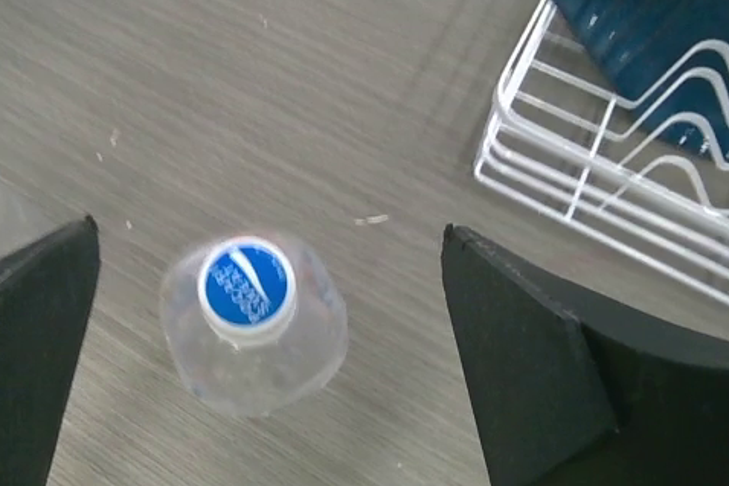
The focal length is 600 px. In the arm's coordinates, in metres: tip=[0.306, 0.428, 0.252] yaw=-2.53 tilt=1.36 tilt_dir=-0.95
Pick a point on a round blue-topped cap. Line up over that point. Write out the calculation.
Round blue-topped cap: at (246, 285)
Spot straight below the gripper: (270, 275)
Offset right in the image: about -0.007 m
Offset up in the image: about -0.003 m
Image right, in the arm's axes = (cos(yaw), sin(yaw)) = (cos(-2.53), sin(-2.53)) = (-0.819, -0.574)
Image up, in the arm's axes = (-sin(yaw), cos(yaw)) = (0.574, -0.819)
Move = offset right * image right + offset up * image up = -0.007 * (-0.819, -0.574) + (-0.003) * (0.574, -0.819) = (0.004, 0.006) m
New position = tip + move = (0.306, 0.428) + (0.004, 0.006) = (0.310, 0.434) m
Length of the move = sqrt(0.004^2 + 0.006^2) = 0.007 m
Lined up already (within 0.02 m)? 0.007 < 0.02, so yes
